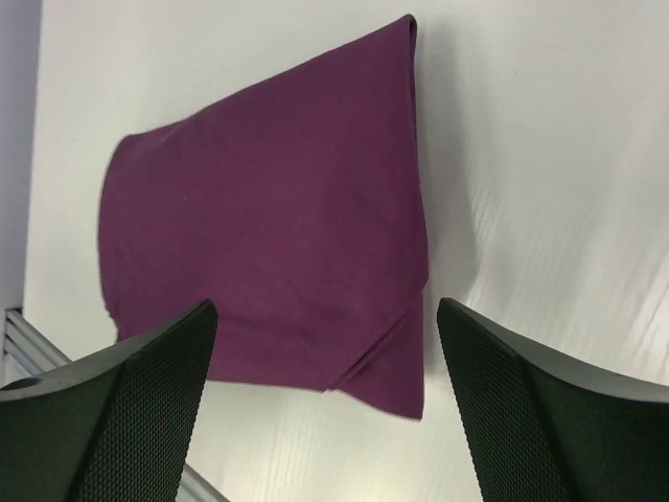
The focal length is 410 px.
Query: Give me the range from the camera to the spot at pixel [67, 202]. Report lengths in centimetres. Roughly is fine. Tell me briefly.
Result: I'd say 52 cm.
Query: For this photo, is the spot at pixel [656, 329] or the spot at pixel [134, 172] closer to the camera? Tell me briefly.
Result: The spot at pixel [656, 329], I think.
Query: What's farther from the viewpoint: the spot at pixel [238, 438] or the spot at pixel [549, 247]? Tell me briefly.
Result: The spot at pixel [238, 438] is the more distant one.
